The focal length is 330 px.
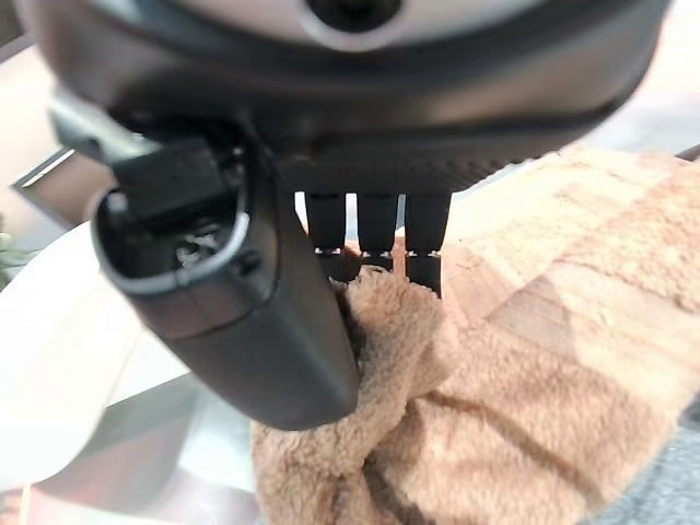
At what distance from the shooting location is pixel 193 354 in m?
0.06

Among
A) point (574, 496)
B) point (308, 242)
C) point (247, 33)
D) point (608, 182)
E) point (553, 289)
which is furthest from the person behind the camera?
point (608, 182)

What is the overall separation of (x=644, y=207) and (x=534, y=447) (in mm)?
125

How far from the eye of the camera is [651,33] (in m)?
0.04

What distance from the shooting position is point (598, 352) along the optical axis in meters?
0.13

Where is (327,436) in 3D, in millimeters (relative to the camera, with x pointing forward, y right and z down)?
(93, -5, 46)

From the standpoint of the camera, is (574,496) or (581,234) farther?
(581,234)

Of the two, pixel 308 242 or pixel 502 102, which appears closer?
pixel 502 102

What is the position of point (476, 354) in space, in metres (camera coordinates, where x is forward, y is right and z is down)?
(0.143, 0.056, 0.036)

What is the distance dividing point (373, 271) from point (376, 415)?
0.04 metres

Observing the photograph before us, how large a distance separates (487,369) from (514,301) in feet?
0.13

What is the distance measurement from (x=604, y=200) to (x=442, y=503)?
19.9cm

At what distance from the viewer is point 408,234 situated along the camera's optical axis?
0.380 ft

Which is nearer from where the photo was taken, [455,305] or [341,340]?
[341,340]

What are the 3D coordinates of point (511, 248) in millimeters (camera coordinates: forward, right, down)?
(201, 101, -15)

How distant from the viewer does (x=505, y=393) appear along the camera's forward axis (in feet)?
0.43

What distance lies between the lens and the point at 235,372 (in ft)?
0.21

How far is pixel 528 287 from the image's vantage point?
16.1 cm

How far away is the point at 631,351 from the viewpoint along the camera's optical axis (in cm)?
12.8

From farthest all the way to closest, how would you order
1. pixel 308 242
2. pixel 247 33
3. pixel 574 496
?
1. pixel 574 496
2. pixel 308 242
3. pixel 247 33

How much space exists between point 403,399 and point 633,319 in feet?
0.36

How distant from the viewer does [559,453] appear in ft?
0.38

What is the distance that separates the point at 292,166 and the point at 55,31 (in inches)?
1.48
